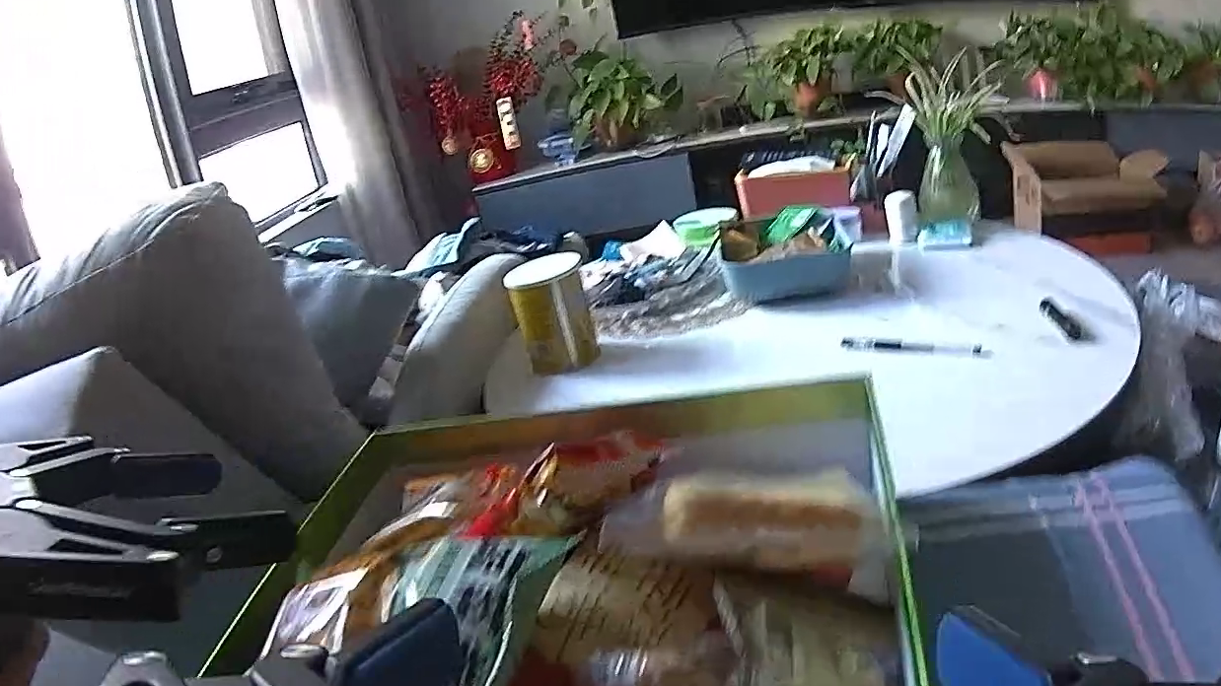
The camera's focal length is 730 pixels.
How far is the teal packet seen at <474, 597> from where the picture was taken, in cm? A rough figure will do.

I'd say 23 cm.

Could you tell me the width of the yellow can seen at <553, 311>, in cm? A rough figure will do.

8 cm

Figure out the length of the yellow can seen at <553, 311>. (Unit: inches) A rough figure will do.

My estimate is 5 in.

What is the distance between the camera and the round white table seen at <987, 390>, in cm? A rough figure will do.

It's roughly 62 cm from the lens.

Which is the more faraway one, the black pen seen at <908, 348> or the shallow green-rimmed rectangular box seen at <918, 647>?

The black pen is farther.

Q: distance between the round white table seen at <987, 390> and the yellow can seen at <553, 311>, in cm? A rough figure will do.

It's about 46 cm.

